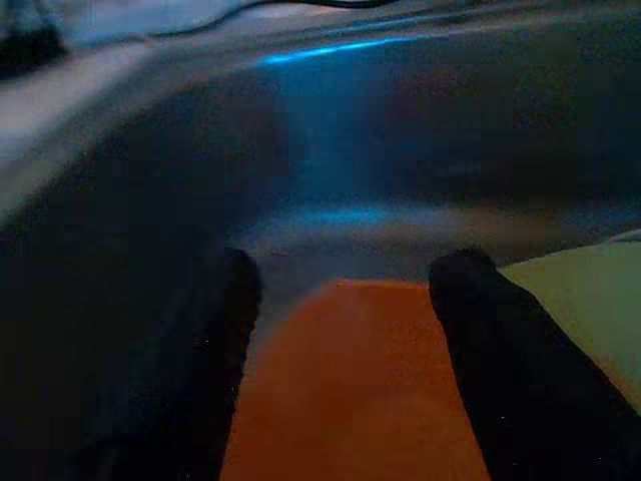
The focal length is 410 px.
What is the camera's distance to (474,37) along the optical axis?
0.279 meters

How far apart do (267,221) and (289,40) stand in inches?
6.12

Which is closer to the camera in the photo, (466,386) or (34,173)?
(466,386)

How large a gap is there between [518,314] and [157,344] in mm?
61

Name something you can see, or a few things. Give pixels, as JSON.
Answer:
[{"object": "green plate", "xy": [592, 290]}, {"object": "orange plate", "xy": [351, 400]}]

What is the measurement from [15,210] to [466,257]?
22.4 centimetres

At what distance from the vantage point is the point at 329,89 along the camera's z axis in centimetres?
32.0

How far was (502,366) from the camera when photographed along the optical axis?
6.7 centimetres

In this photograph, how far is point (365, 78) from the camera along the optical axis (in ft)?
1.017

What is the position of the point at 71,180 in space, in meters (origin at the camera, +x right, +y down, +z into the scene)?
(-0.149, -0.032, 0.235)

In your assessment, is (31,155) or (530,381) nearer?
(530,381)

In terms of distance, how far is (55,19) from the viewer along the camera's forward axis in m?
0.402

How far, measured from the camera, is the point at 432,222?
352 mm

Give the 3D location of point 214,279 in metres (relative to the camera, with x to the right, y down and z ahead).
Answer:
(-0.023, 0.009, 0.084)

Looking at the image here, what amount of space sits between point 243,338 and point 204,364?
0.066ft

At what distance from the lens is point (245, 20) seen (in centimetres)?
37.8

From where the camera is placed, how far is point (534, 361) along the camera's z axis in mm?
62

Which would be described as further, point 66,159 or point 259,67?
point 259,67
